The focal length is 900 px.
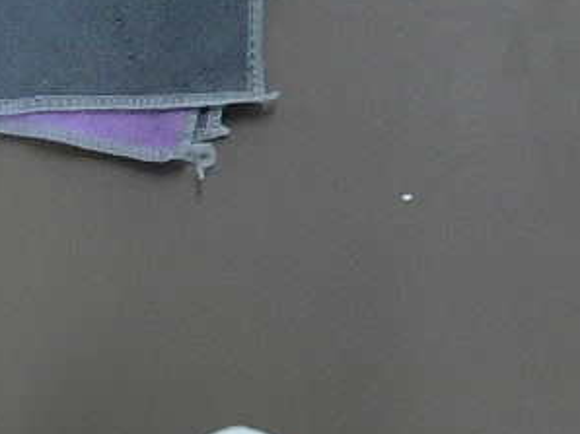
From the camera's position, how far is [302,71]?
34.2cm

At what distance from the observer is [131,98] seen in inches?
13.14

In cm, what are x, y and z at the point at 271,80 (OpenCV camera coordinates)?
(-0.7, -5.1, 34.2)

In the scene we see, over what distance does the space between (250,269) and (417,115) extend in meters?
0.08

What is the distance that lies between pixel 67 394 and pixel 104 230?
0.06m

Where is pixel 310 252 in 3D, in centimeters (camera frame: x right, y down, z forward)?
(0.7, 1.3, 33.3)

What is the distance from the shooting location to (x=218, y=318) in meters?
0.33

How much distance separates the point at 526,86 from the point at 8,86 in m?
0.19

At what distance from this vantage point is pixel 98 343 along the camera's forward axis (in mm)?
331

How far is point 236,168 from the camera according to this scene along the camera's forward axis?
33.8 cm

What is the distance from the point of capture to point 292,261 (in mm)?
332

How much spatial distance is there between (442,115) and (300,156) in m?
0.05

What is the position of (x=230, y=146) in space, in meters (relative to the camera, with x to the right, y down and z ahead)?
(-0.022, -0.026, 0.339)

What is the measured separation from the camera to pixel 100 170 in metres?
0.34

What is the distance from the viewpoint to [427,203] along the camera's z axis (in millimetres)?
333

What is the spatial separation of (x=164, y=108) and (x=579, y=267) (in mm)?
157

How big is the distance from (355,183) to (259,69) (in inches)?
2.17

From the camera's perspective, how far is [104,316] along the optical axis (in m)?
0.33
